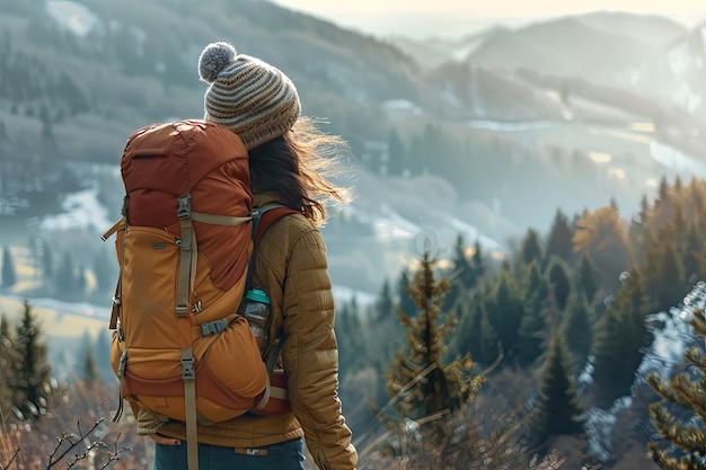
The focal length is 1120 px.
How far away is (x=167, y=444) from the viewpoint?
269cm

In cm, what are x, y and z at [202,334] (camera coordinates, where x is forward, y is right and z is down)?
(250, -34, 22)

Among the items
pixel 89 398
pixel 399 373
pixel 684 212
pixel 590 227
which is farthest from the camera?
pixel 590 227

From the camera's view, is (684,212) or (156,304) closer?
(156,304)

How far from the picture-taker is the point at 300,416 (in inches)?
106

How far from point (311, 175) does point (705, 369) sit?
345 cm

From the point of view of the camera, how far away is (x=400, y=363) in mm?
15406

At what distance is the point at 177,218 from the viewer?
2.48 metres

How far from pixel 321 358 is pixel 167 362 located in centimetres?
38

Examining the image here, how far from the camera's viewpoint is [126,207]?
2568mm

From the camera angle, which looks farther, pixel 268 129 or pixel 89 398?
pixel 89 398

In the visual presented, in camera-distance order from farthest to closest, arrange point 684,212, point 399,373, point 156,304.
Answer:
point 684,212 > point 399,373 > point 156,304

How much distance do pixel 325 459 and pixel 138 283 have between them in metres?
0.63

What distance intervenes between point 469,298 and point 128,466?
56056mm

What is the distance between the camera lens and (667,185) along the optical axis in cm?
6359

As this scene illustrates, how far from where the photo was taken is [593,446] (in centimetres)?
3027

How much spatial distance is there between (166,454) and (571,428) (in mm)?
27790

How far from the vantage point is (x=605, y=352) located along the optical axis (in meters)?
43.0

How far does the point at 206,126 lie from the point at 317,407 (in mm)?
709

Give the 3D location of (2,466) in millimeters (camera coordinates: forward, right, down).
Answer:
(4035, -1263, 834)

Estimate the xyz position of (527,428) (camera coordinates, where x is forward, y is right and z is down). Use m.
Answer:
(25.97, 4.04, 4.50)

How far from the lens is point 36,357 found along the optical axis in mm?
29656

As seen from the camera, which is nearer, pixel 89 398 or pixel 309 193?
pixel 309 193
